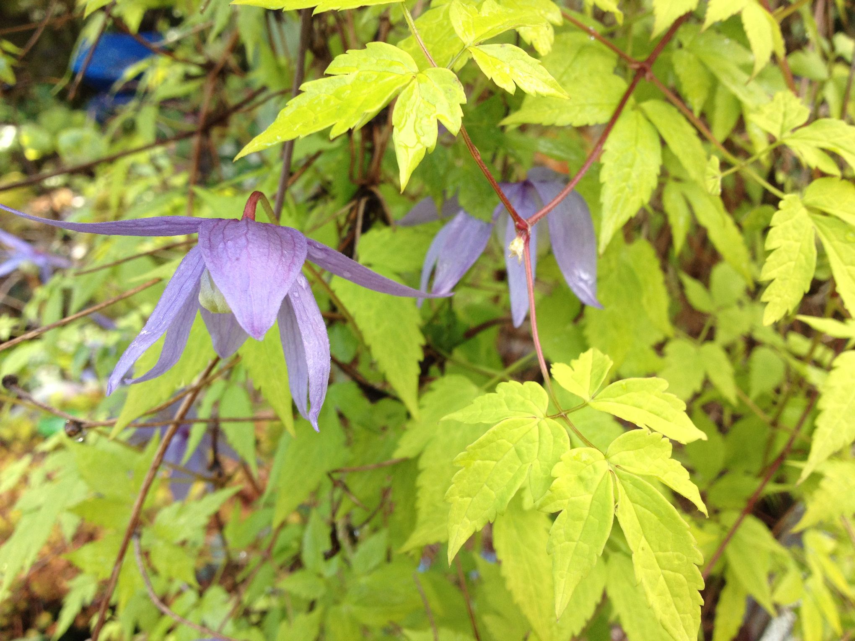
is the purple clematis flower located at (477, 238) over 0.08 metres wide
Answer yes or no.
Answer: No
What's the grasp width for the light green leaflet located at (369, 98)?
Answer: About 0.024 metres
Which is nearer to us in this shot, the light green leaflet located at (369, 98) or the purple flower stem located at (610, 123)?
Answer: The light green leaflet
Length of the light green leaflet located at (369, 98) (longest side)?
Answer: About 0.038 metres
